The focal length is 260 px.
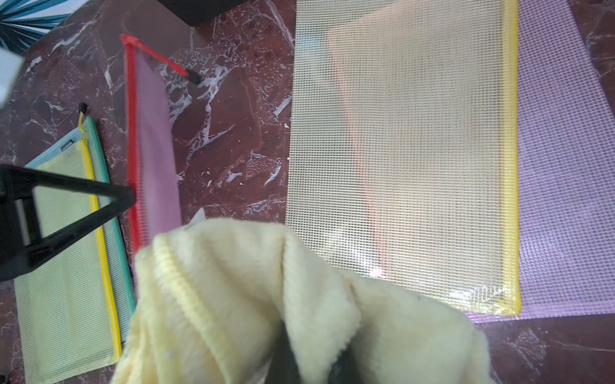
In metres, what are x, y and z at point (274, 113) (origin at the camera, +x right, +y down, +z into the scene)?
(-0.044, -0.098, 0.345)

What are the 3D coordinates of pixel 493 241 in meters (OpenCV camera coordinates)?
(0.186, 0.045, 0.260)

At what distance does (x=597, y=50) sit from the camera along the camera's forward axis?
0.789ft

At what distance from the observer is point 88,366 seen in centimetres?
41.8

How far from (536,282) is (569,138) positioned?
133 millimetres

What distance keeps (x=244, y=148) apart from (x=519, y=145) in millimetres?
315

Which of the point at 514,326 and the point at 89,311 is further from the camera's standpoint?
the point at 89,311

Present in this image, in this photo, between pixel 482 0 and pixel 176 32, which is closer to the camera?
pixel 482 0

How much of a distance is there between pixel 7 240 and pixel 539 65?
45.1 cm

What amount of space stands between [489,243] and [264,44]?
0.351 meters

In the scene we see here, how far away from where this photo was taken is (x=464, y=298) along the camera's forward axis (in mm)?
267

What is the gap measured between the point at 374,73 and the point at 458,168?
138 mm

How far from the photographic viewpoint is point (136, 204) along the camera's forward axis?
0.235 m

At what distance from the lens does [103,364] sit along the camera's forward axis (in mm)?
409

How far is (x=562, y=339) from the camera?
244mm

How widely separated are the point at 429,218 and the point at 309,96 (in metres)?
0.197

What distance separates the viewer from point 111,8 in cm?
45.0

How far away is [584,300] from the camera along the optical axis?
23.7 centimetres

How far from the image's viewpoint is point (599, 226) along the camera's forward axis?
23.6cm

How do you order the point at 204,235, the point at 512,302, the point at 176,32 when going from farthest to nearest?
the point at 176,32, the point at 512,302, the point at 204,235

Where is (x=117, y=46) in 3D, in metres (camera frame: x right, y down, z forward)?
(-0.327, -0.235, 0.441)

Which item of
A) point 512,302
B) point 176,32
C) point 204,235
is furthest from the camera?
point 176,32

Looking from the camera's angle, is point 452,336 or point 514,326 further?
point 514,326
